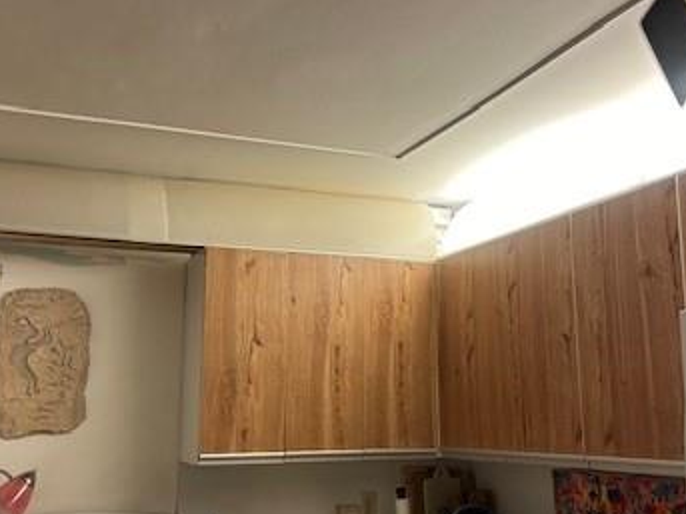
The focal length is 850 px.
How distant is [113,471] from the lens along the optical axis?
319cm

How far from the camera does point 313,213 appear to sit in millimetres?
3417

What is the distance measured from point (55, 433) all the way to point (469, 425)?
1.51 metres

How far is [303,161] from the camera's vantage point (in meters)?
3.03

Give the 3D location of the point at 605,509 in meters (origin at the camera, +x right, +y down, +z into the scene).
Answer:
(0.87, 0.83, 2.79)

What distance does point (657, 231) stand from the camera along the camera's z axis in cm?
223

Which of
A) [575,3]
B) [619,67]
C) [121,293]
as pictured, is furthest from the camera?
[121,293]

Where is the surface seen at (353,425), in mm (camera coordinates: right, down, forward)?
(39, 634, 3211)

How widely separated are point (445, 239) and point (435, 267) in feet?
0.90

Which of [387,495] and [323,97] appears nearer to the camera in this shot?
[323,97]

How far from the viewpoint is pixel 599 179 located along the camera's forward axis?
273cm

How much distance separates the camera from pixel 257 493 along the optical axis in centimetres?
334

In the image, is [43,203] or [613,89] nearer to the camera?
[613,89]

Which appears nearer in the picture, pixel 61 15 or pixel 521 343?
pixel 61 15

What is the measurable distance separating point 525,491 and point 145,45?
2.14m

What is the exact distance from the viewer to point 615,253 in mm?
2377

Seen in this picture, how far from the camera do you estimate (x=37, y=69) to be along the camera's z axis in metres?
2.23

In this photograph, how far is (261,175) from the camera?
3213 millimetres

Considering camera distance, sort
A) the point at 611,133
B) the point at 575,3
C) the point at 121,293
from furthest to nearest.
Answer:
the point at 121,293, the point at 611,133, the point at 575,3

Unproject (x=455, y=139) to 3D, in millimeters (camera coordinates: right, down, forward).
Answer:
(369, -387, 2799)

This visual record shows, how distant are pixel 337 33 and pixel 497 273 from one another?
125 cm

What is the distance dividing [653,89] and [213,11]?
1289 mm

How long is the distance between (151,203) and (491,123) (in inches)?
50.9
